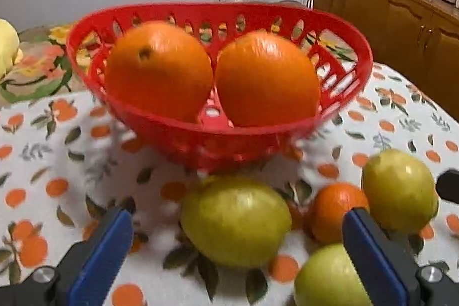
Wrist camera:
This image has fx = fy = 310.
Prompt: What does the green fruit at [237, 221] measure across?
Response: 6.2 centimeters

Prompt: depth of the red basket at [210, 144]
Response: 17.5 centimeters

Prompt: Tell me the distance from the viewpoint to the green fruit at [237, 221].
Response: 16.1 centimeters

